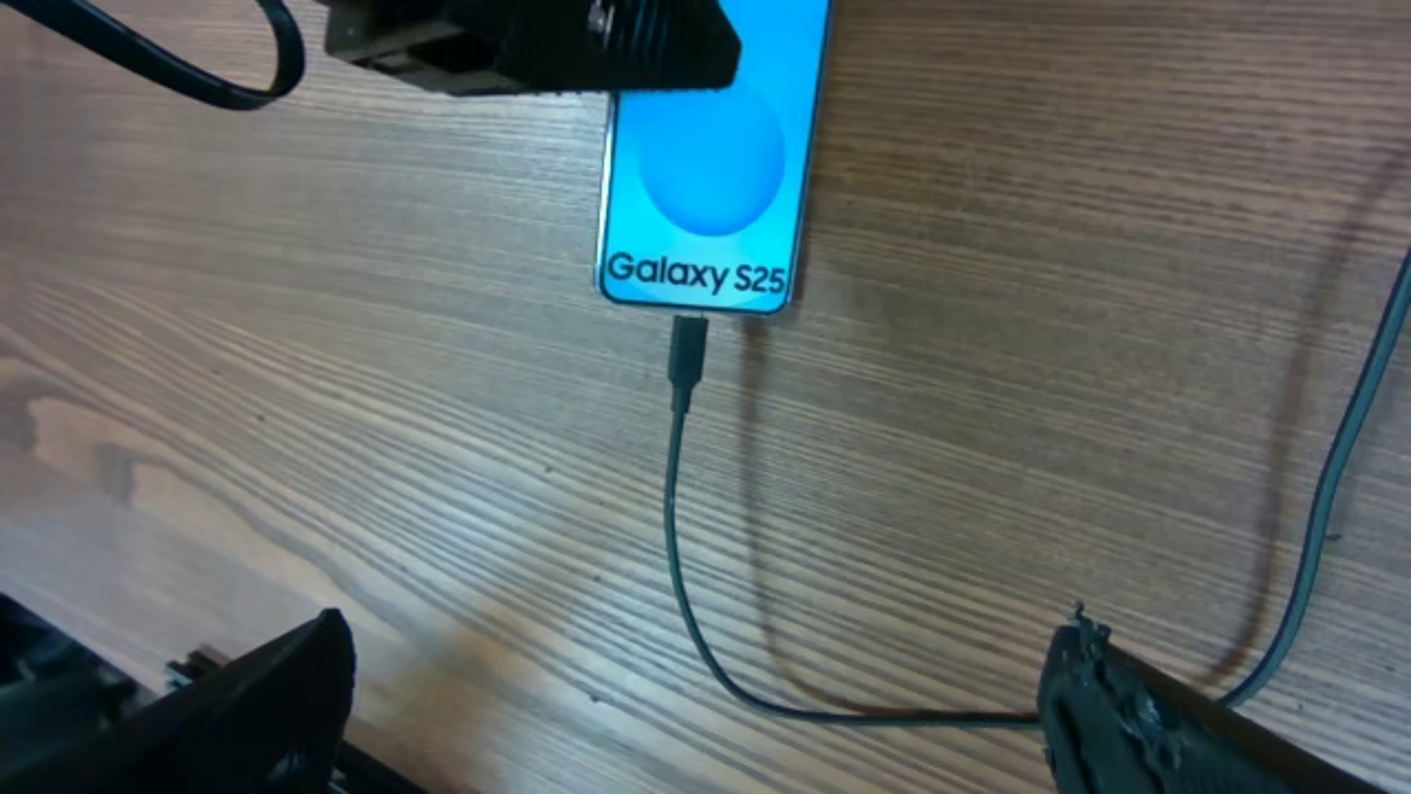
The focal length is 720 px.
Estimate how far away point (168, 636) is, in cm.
49.2
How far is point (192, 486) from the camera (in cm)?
44.6
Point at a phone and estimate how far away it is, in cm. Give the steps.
Position in the image: (708, 146)
Opposite edges: (609, 137), (808, 162)
Span in the image = √((808 − 609)² + (162 − 137)²) = 201 px
Actual span ≈ 7.4 cm
Depth = focal length × actual span ÷ span in the image = 720 × 7.4 ÷ 201 = 26.5 cm
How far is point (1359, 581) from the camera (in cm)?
20.2
